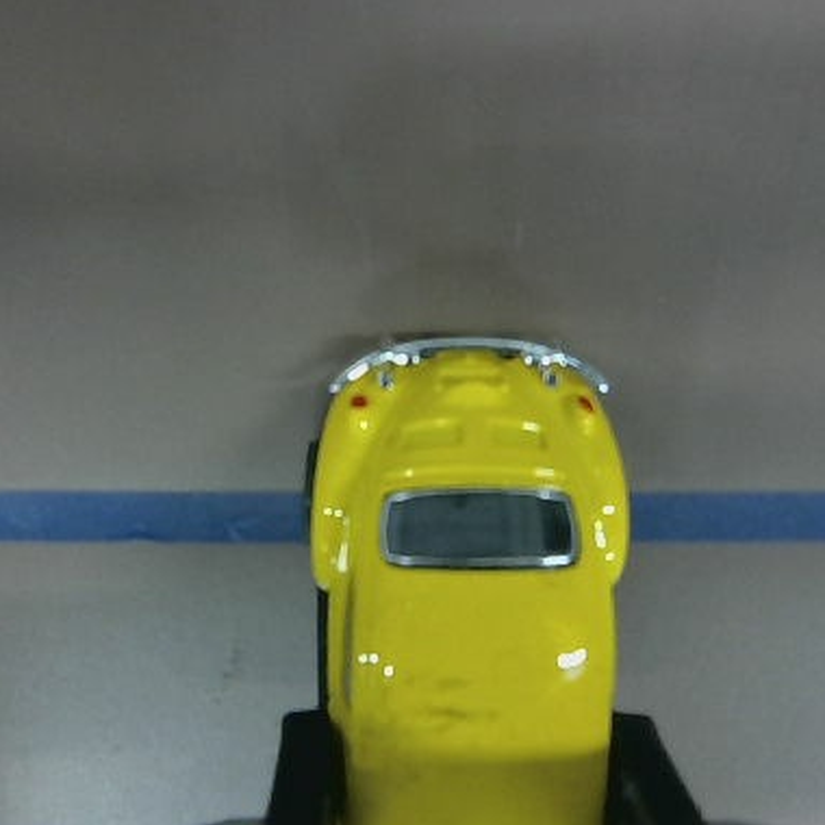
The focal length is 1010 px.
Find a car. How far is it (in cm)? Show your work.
Location: (470, 517)
Endpoints: (324, 633), (613, 633)
Size in pixels = 613 - 324 = 289 px
True size ≈ 3.9 cm
Depth = focal length × true size / size in pixels = 1010 × 3.9 / 289 = 13.6 cm
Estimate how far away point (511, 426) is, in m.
0.14
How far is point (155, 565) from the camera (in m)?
0.18
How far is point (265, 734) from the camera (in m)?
0.19
